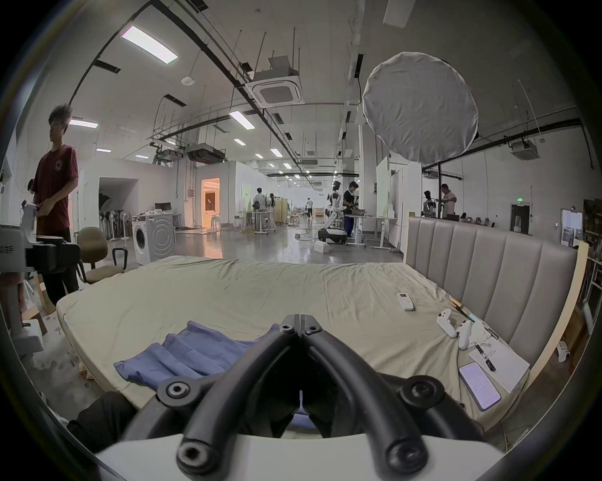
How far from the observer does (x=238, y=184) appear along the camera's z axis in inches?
282.25

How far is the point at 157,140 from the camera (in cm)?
443.3

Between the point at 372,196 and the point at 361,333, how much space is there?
5.976m

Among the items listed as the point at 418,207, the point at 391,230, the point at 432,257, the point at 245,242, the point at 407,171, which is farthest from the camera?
the point at 245,242

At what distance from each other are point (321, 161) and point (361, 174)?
2.722m

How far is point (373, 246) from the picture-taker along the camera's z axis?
156.24 inches

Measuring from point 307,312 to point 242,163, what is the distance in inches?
317.97

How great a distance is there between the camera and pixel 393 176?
12.197 feet

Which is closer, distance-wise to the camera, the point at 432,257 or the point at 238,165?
the point at 432,257

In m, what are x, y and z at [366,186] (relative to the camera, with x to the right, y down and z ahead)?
(2.252, -1.893, 5.730)

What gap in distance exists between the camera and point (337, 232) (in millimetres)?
4195

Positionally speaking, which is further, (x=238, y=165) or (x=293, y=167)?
(x=293, y=167)

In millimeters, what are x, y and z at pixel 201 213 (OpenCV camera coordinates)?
(-4511, -1222, 7201)

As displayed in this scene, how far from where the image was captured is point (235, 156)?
7506 millimetres

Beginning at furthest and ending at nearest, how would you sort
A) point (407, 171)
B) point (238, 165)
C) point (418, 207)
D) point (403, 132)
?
1. point (238, 165)
2. point (407, 171)
3. point (418, 207)
4. point (403, 132)

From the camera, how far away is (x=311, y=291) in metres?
0.797

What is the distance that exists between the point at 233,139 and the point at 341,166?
5.257 m

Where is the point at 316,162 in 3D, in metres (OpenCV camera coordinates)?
(0.699, -3.643, 7.709)

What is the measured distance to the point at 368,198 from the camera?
5.742m

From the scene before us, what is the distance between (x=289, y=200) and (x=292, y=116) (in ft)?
12.622

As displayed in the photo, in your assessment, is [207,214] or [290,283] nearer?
[290,283]

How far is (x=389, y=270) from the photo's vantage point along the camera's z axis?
1035 mm

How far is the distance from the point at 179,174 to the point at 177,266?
7.801 metres
